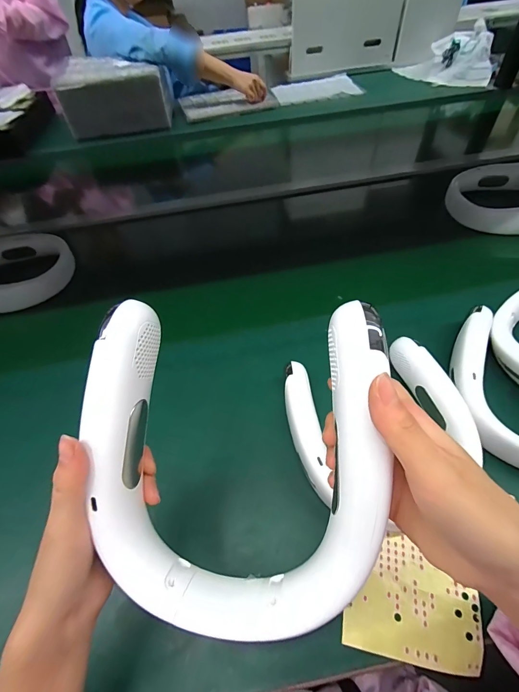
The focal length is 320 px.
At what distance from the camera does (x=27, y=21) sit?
111.8 centimetres

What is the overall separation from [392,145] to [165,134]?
102.9cm

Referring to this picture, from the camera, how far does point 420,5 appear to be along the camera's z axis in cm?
118.6

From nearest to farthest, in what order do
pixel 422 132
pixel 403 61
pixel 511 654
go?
pixel 511 654
pixel 403 61
pixel 422 132

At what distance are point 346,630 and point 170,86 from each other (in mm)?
1923

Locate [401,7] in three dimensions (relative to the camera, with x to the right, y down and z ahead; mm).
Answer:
(530, -1264, 1194)

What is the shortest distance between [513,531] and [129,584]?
8.33 inches

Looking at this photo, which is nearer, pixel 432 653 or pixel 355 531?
pixel 355 531

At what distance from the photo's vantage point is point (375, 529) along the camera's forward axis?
170 mm

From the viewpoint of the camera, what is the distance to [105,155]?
3.793ft

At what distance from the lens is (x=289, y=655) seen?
0.277 m

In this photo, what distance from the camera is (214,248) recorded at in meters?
1.053

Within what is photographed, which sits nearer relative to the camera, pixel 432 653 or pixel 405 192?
pixel 432 653

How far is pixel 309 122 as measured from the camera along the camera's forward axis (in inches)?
54.28

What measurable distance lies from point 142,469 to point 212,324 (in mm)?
326

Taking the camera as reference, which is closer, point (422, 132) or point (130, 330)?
point (130, 330)

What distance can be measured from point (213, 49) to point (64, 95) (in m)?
0.758

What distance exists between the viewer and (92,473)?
20.1cm

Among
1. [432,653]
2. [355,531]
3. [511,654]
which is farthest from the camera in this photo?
[432,653]

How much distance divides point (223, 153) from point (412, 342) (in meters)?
1.275

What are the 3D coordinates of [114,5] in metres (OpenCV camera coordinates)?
(-0.523, -1.228, 1.151)

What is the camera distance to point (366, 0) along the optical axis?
3.847 ft

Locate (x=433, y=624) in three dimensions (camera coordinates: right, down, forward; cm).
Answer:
(15.1, 24.2, 27.8)
